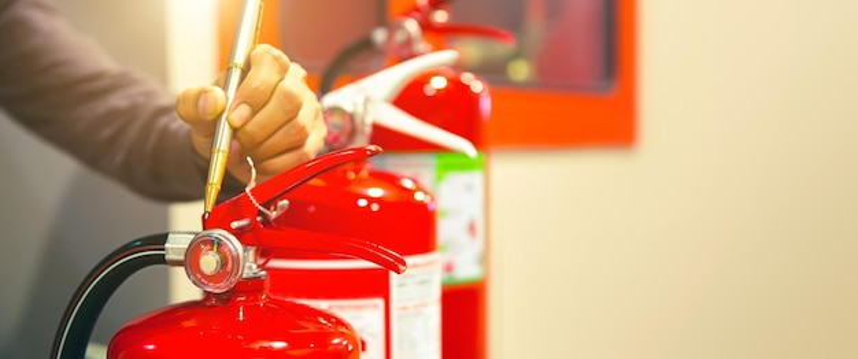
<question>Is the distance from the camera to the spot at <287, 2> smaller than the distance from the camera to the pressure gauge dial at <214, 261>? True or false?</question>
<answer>false</answer>
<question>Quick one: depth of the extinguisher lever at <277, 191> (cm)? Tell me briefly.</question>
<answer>It's roughly 83.8 cm from the lens.</answer>
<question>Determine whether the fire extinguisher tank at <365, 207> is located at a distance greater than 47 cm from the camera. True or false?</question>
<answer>true</answer>
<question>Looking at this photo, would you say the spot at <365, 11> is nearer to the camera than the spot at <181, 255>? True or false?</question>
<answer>false</answer>
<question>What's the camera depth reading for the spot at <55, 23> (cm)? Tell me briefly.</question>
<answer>Roughly 114.4 cm.</answer>
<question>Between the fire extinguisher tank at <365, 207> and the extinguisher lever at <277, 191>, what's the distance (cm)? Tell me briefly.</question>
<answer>Straight line: 16.3 cm.</answer>
